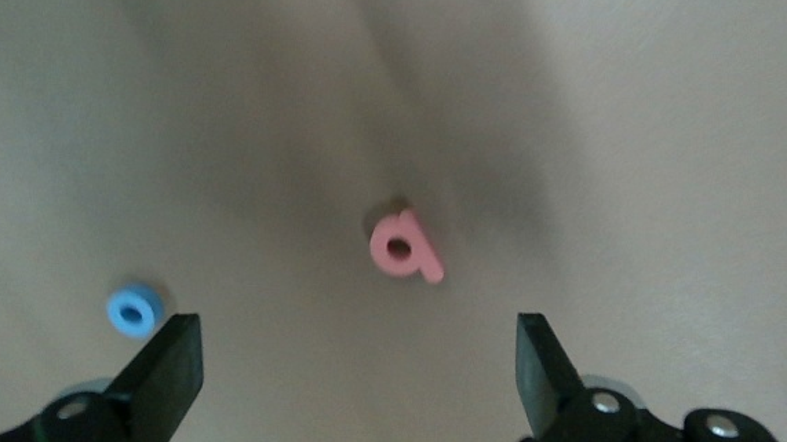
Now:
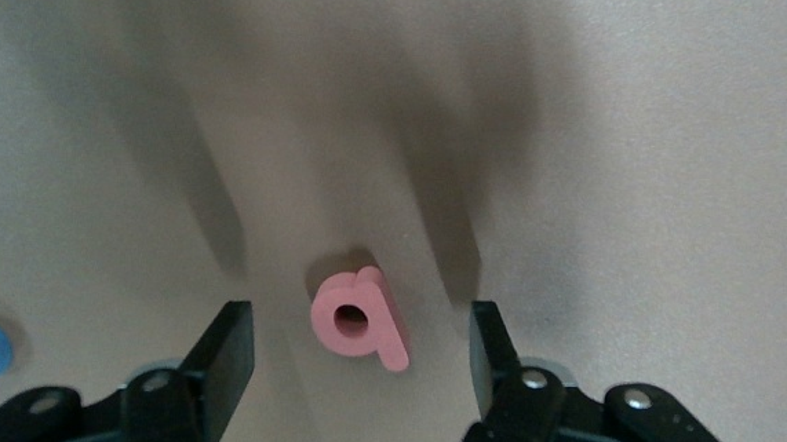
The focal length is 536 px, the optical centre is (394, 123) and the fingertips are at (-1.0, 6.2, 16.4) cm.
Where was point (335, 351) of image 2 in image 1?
[389, 273]
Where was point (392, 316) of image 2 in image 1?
[428, 243]
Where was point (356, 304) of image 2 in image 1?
[401, 237]
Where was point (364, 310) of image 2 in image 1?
[407, 241]
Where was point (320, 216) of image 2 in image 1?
[369, 177]
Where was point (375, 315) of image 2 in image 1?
[416, 244]
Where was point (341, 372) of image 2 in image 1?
[396, 290]
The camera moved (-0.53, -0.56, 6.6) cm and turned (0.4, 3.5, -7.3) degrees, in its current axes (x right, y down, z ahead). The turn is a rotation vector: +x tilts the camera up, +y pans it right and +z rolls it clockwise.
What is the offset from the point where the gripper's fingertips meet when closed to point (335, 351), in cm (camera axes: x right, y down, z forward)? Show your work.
In image 1: (389, 273)
Lens distortion: small
Without the rotation = (389, 273) rotated by (-0.4, -3.5, 7.3) degrees = (337, 274)
Parallax in y = 274 - 351 = -77 px
Pixels from centre = 274 - 123 = 151 px
Depth = (focal length · move down - pixels from centre · move ahead) / parallax = (536 · (-0.56) - 151 · 6.6) / (-77) = (-300.16 - 996.6) / (-77) = -1296.76 / (-77) = 16.8 cm
Right of the camera = (x - centre x) · depth / focal length = (335 - 394) · 16.8 / 536 = -1.8 cm
Down from the camera = (y - centre y) · depth / focal length = (351 - 123) · 16.8 / 536 = 7.1 cm
Offset = (right, down, depth) - fingertips = (-1.8, 7.1, 16.8) - (-1.0, 6.2, 16.4) = (-0.8, 0.9, 0.4) cm
Is that point where the fingertips would close? maybe
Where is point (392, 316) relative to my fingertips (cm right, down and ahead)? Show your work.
In image 1: (428, 243)
Lens distortion: small
Without the rotation = (428, 243) rotated by (-0.4, -3.5, 7.3) degrees = (380, 248)
Parallax in y = 248 - 316 = -68 px
Pixels from centre = 248 - 123 = 125 px
Depth = (focal length · move down - pixels from centre · move ahead) / parallax = (536 · (-0.56) - 125 · 6.6) / (-68) = (-300.16 - 825) / (-68) = -1125.16 / (-68) = 16.5 cm
Right of the camera = (x - centre x) · depth / focal length = (392 - 394) · 16.5 / 536 = -0.1 cm
Down from the camera = (y - centre y) · depth / focal length = (316 - 123) · 16.5 / 536 = 5.9 cm
Offset = (right, down, depth) - fingertips = (-0.1, 5.9, 16.5) - (-1.0, 6.2, 16.4) = (0.9, -0.3, 0.1) cm
Is that point where the fingertips would close? yes
